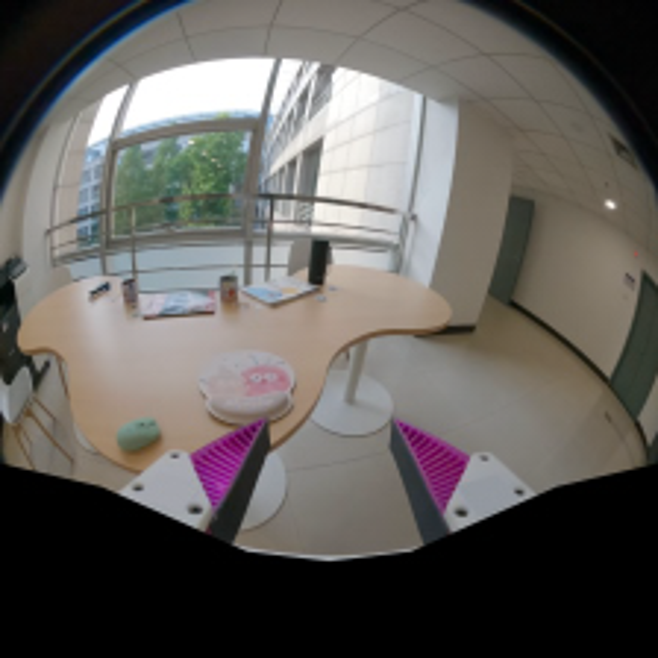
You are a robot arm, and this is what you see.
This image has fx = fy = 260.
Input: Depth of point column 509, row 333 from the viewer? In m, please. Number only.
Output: 2.99
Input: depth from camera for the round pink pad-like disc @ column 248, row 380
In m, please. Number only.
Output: 0.56
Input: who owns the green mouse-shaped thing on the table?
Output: I can't tell who owns it from the photo.
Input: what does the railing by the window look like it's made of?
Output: It looks like it's made of metal.
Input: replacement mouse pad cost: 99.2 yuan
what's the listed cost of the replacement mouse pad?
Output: The replacement mouse pad is listed at 99.2 yuan.
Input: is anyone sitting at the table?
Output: No, nobody is sitting at the table.
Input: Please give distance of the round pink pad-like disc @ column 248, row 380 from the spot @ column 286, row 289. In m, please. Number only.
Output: 0.58
